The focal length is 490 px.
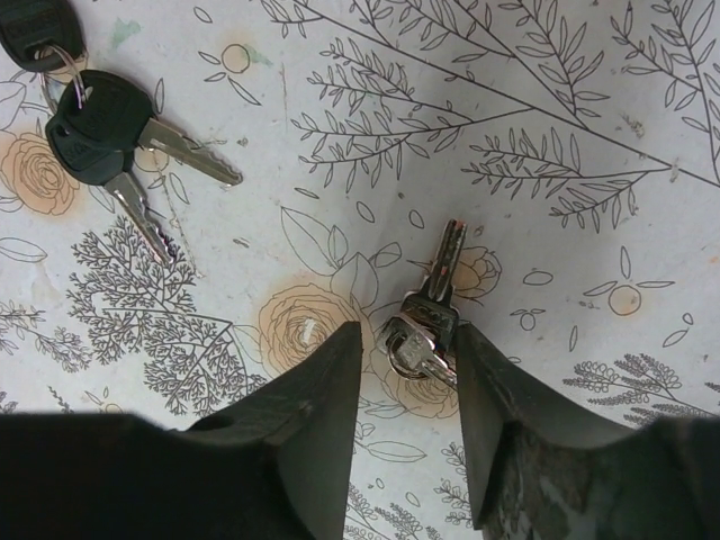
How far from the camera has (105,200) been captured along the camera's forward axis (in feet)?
0.557

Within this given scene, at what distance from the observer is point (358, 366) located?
143 millimetres

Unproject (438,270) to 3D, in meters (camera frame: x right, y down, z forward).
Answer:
(0.024, 0.000, 0.144)

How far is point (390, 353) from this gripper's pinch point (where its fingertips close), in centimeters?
1.1

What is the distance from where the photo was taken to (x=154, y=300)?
0.578 ft

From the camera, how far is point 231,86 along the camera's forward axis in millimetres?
147

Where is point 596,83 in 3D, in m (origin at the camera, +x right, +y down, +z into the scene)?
(0.061, -0.048, 0.120)

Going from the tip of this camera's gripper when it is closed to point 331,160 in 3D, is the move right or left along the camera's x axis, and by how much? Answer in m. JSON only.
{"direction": "left", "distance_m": 0.023}

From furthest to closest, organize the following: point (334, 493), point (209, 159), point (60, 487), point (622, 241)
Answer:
1. point (209, 159)
2. point (622, 241)
3. point (334, 493)
4. point (60, 487)

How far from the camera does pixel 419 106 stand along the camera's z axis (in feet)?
0.441

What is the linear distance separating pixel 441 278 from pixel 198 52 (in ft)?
0.318

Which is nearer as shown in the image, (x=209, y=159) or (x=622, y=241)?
(x=622, y=241)

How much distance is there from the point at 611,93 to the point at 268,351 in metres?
0.131

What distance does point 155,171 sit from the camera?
6.36 inches

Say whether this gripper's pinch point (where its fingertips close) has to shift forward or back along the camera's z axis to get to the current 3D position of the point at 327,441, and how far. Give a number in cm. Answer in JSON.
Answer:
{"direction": "back", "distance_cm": 5.2}

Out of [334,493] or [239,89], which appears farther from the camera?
[239,89]

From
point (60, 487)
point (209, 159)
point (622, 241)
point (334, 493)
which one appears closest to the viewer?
point (60, 487)

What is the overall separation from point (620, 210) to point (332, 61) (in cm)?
9.0

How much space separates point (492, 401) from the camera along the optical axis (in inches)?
3.37

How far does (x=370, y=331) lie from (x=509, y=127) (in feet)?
0.246

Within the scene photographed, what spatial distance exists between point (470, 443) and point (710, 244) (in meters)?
0.085

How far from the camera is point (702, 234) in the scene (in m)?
0.123

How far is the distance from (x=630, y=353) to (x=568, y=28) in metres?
0.093

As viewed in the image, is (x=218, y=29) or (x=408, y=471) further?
(x=408, y=471)

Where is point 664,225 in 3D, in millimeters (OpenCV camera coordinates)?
(83, -12, 125)

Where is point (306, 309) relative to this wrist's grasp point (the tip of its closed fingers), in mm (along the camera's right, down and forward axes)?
(-32, -7, 13)

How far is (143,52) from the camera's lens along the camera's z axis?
0.151m
